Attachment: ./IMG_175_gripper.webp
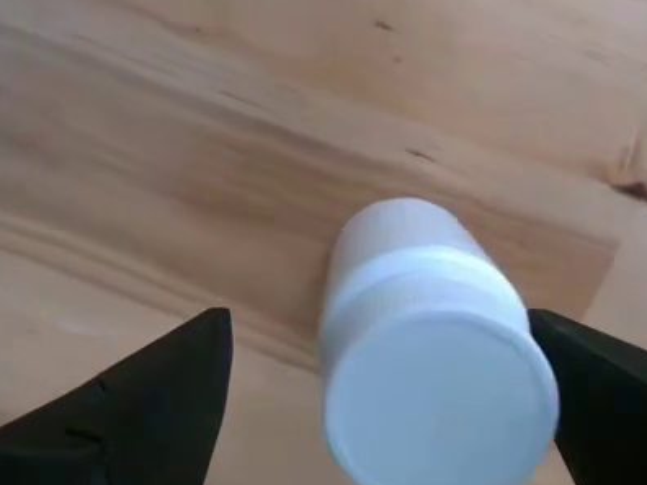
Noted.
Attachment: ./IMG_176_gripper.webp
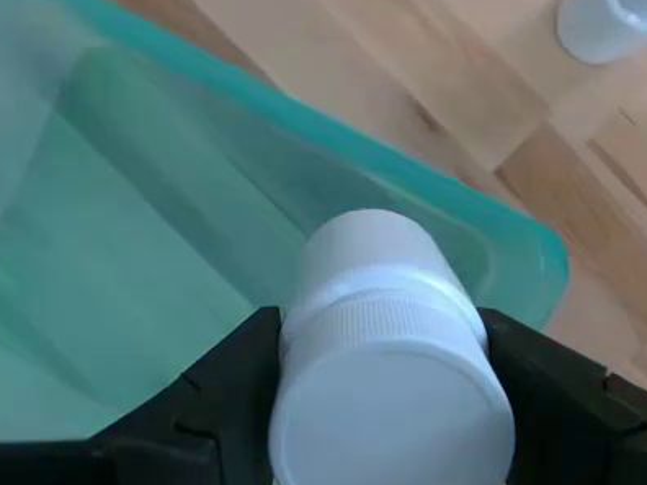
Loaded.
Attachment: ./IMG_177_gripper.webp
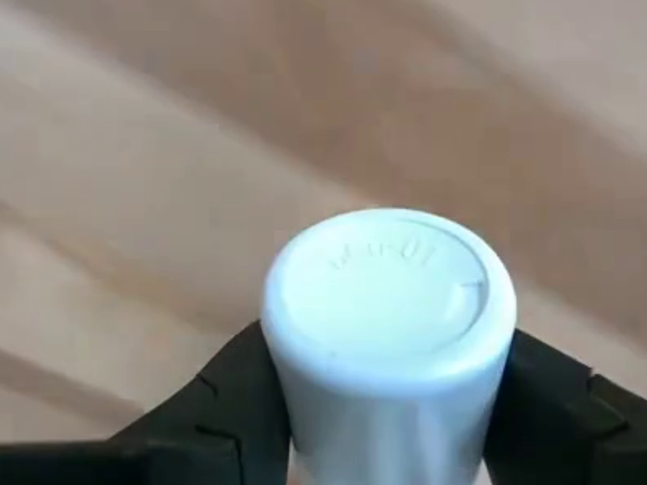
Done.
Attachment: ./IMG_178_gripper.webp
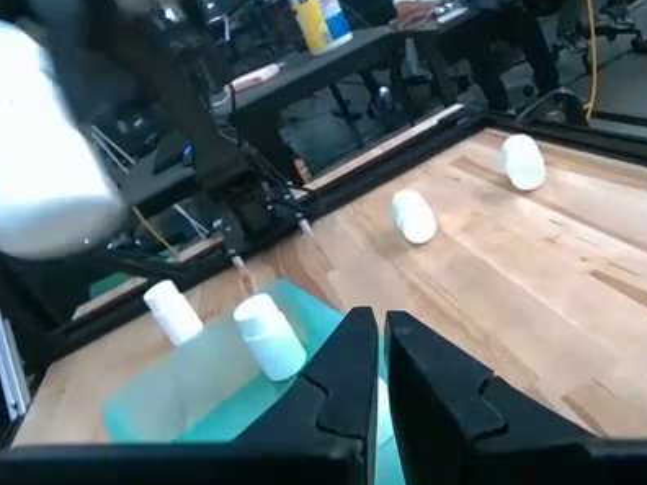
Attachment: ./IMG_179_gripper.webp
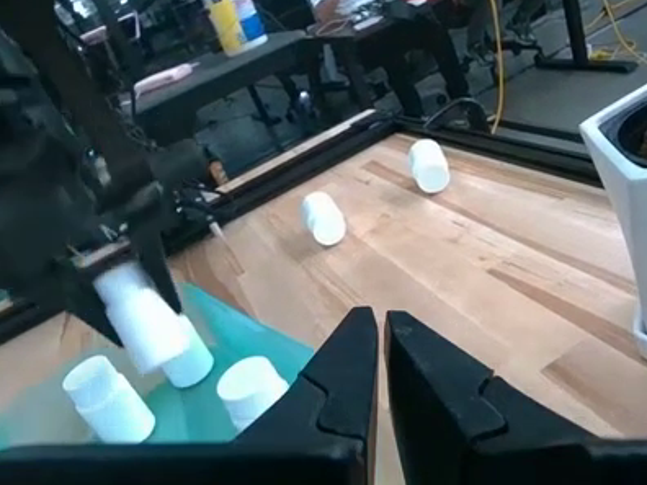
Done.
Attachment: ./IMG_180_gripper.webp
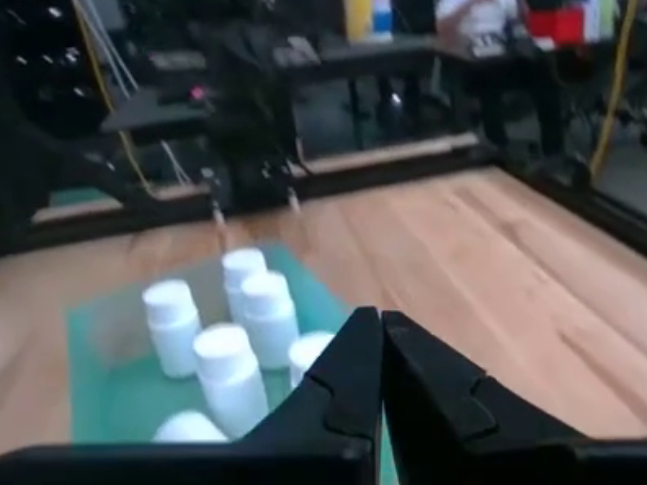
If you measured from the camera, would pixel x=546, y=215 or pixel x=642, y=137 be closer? pixel x=546, y=215
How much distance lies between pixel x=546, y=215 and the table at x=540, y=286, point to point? 16.5 cm
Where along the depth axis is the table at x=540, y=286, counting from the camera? 48.3 cm
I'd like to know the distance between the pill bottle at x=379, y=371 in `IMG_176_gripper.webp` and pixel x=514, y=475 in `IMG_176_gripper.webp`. 3.4 cm
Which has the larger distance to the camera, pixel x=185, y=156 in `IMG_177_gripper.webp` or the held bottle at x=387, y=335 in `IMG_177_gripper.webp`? pixel x=185, y=156 in `IMG_177_gripper.webp`
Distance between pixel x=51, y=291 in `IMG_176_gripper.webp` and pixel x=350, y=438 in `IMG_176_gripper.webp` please 24.5 cm
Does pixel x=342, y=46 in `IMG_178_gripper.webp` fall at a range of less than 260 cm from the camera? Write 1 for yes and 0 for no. 1
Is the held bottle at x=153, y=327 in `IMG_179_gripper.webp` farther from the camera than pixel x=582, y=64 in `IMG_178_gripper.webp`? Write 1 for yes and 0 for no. 0
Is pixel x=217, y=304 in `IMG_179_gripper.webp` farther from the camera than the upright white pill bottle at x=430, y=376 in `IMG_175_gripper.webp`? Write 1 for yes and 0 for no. 1
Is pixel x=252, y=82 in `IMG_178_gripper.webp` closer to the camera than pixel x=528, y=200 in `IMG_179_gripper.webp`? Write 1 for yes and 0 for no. 0
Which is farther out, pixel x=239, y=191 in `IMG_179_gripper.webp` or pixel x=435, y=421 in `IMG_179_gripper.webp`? pixel x=239, y=191 in `IMG_179_gripper.webp`
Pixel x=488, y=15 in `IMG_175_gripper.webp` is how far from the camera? 12.1 cm
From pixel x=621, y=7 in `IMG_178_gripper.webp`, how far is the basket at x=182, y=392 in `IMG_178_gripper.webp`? 400.1 cm
